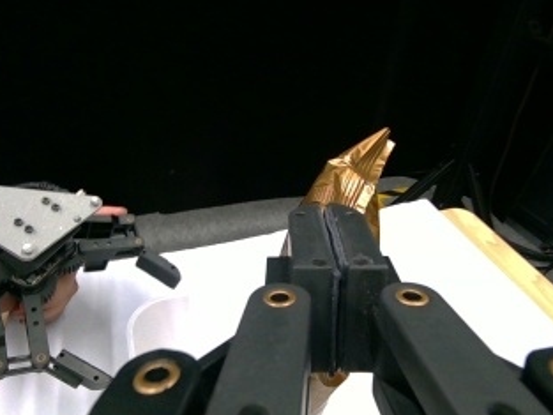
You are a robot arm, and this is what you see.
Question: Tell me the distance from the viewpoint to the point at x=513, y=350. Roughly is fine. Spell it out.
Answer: Thirty-five centimetres

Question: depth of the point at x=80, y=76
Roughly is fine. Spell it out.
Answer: One hundred centimetres

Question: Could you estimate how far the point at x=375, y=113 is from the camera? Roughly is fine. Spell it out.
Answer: One hundred thirty-five centimetres

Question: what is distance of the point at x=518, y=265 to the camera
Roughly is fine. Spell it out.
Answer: Forty-six centimetres

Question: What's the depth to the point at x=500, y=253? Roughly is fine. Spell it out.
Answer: Forty-eight centimetres

